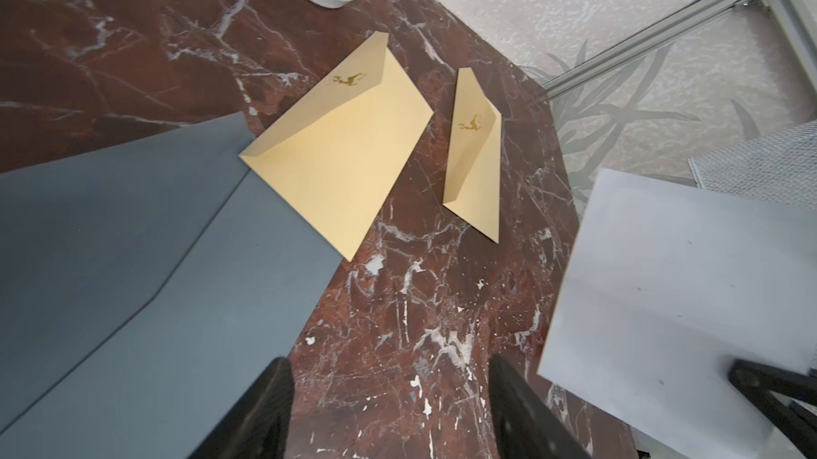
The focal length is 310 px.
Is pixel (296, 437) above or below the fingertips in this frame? Pixel (296, 437) appears below the fingertips in the frame.
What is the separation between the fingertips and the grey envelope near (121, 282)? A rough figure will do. Distance is 15 centimetres.
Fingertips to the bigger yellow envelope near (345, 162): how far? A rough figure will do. approx 20 centimetres
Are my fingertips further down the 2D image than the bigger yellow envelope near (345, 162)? Yes.
